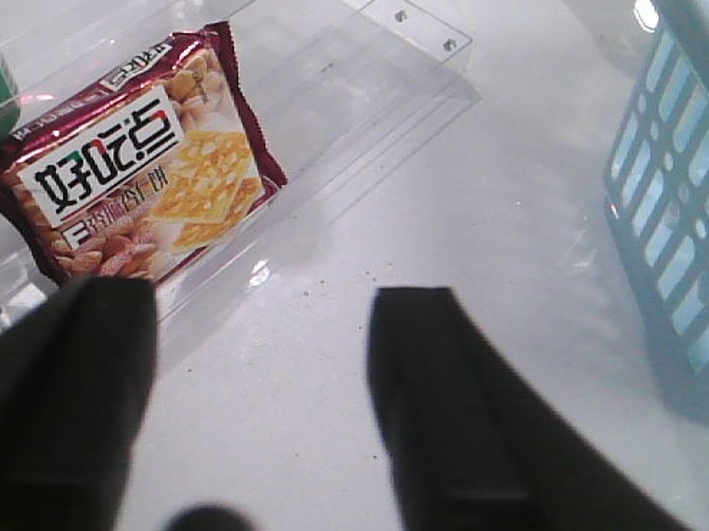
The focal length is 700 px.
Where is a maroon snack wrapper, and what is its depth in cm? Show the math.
Location: (137, 174)
Endpoints: (27, 243), (248, 106)
Apparent span = √((248 - 27)² + (243 - 106)²) = 260 px
Physical span ≈ 13.6 cm
Depth = focal length · physical span / apparent span = 700 · 13.6 / 260 = 36.6 cm
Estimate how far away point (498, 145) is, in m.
0.469
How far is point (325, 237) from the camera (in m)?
0.433
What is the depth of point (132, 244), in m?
0.366
